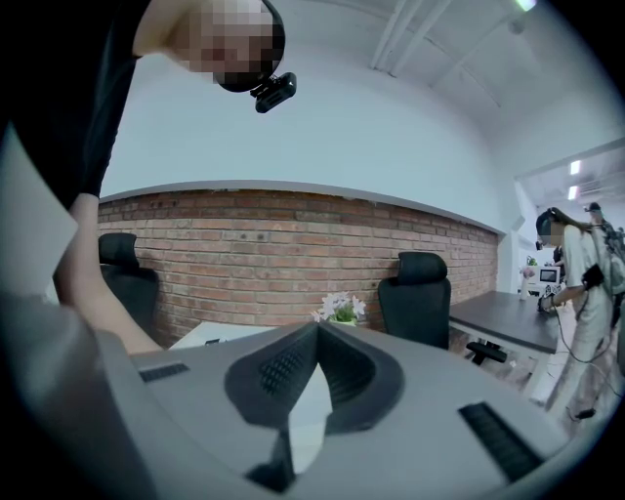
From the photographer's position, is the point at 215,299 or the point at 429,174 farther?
the point at 429,174

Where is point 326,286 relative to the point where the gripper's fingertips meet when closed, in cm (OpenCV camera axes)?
(5.3, 14.5, 62.6)

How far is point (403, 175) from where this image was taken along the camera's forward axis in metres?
0.692

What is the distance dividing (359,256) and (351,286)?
0.554ft

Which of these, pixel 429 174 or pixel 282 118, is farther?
pixel 429 174

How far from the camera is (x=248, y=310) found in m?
0.658

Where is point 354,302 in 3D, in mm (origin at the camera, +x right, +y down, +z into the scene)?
(174, 254, 650)

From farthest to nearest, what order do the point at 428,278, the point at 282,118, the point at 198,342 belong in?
the point at 428,278
the point at 282,118
the point at 198,342

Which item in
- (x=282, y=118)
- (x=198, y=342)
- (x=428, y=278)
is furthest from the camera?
(x=428, y=278)

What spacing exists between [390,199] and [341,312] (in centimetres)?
61.9

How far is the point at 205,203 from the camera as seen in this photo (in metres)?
0.646

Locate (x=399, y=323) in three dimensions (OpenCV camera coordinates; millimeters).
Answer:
(414, 383, 636)

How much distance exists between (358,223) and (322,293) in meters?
0.422

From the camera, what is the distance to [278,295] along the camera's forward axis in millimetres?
690

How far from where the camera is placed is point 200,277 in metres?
0.623

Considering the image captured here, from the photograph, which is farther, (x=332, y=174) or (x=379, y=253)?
(x=379, y=253)

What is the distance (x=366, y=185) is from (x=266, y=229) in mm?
531

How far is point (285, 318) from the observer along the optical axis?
687 mm

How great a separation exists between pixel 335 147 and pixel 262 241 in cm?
58.1

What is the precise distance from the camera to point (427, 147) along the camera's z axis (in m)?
0.752

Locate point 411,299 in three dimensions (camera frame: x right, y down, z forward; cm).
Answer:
(49.8, 27.4, 67.9)

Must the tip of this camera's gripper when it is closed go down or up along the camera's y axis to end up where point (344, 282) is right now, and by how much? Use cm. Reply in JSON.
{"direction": "down", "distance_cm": 13.0}

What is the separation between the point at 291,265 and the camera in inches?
27.95

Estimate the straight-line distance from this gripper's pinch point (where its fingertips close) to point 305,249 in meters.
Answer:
0.624

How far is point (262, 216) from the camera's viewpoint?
2.289 feet

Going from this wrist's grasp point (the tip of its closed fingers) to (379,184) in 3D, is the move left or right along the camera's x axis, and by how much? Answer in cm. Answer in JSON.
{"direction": "right", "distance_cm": 31.1}

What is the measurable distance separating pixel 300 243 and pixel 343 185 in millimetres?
344
